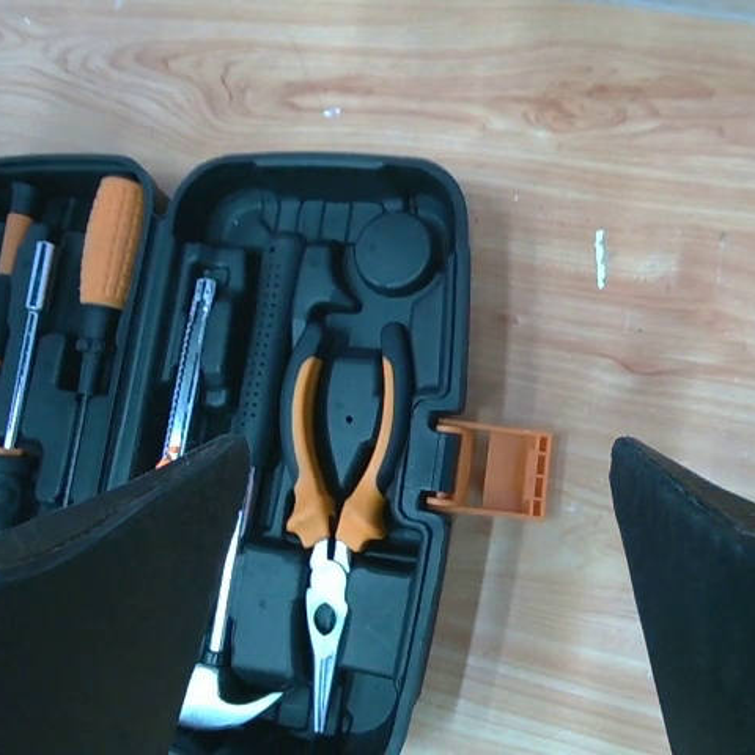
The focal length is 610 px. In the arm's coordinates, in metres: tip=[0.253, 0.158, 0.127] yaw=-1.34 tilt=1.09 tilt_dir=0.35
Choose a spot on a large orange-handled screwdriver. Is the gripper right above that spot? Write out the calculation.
Large orange-handled screwdriver: at (114, 235)
Going straight down, the gripper lands at: (494, 474)
Error right in the picture: about -0.173 m
Error up in the picture: about 0.111 m
Picture right, in the arm's axes = (cos(yaw), sin(yaw)) = (cos(-1.34), sin(-1.34)) = (0.229, -0.973)
Picture up, in the arm's axes = (-sin(yaw), cos(yaw)) = (0.973, 0.229)
Move = error right * picture right + error up * picture up = -0.173 * (0.229, -0.973) + 0.111 * (0.973, 0.229) = (0.068, 0.194) m
New position = tip + move = (0.253, 0.158) + (0.068, 0.194) = (0.321, 0.352) m
Distance to move = sqrt(0.068^2 + 0.194^2) = 0.206 m
Lined up (within 0.02 m)? 0.206 >= 0.02, so no
